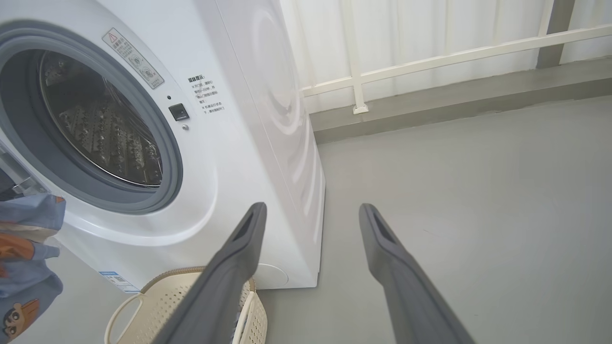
| distance to the spot at pixel 369,44 minus distance to the spot at pixel 549,160 | 373mm. |
| farther target (the spot at pixel 504,195, the spot at pixel 391,110) | The spot at pixel 391,110. |
| spatial distance the spot at pixel 504,195 to the spot at pixel 369,44 | 845mm. |
| measured depth of the spot at pixel 375,64 | 1111mm. |
| distance camera to the spot at pixel 273,168 | 380mm. |
| the spot at pixel 158,197 depth estimate | 439mm. |
